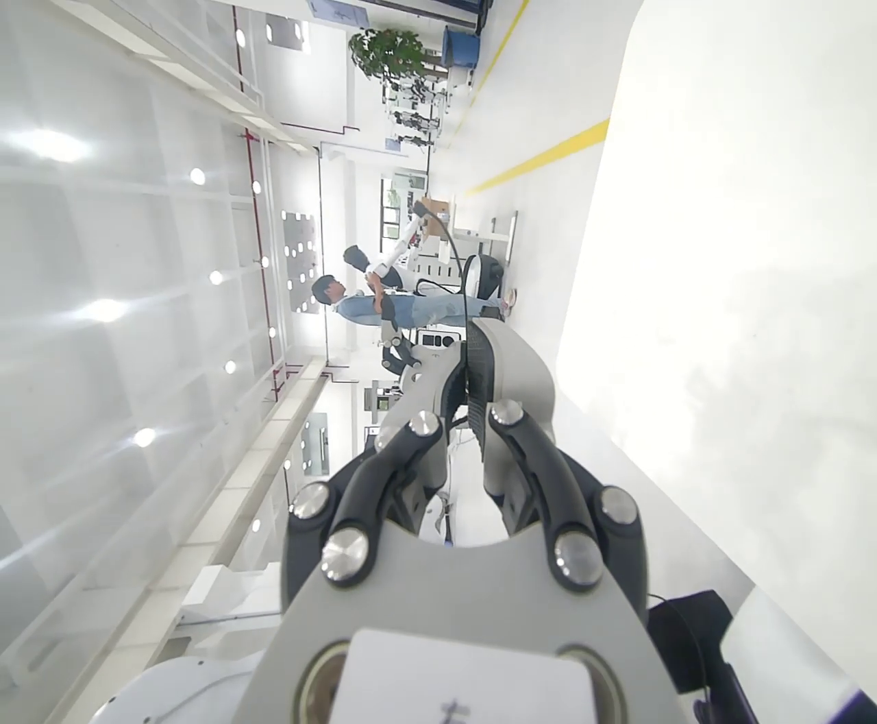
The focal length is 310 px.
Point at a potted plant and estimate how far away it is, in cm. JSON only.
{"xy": [381, 53], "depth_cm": 428.6}
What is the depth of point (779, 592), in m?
0.235
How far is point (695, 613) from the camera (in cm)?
65.5
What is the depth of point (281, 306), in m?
6.638
